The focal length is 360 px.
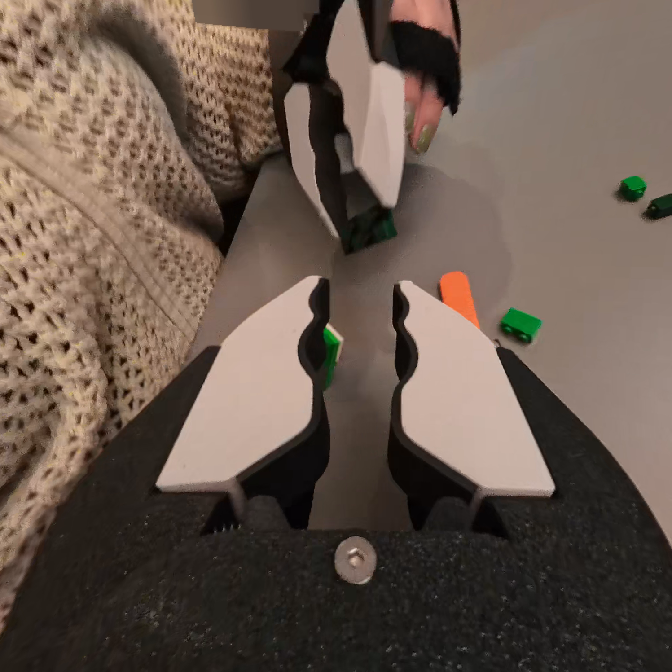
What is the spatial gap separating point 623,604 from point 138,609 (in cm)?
6.3

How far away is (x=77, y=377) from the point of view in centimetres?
18.9

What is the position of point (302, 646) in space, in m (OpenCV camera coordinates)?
(-0.004, 0.036, 0.045)

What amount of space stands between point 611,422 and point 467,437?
0.12 meters

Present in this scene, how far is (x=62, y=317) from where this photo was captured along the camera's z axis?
18.2 centimetres

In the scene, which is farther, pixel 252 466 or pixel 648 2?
pixel 648 2

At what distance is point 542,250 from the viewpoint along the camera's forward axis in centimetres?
19.1

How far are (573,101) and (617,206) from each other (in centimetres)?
10.7

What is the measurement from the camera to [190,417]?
0.255 ft

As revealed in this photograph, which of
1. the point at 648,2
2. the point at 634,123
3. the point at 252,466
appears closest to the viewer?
the point at 252,466

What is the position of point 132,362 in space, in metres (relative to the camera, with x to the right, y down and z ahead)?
(-0.125, 0.014, 0.235)

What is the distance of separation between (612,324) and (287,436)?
16.7 centimetres

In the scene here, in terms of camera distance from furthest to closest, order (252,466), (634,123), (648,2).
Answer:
(648,2) → (634,123) → (252,466)

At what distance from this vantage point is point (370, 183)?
151mm

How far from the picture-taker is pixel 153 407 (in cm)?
8.0

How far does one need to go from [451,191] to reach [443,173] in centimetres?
2.2

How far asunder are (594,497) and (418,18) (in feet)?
0.68

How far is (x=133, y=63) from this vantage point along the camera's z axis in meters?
0.23

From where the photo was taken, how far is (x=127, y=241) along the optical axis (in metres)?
0.22

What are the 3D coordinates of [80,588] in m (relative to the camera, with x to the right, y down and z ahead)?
(-0.035, 0.034, 0.055)

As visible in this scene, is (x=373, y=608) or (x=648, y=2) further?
(x=648, y=2)

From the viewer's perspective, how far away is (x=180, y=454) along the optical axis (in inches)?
2.79
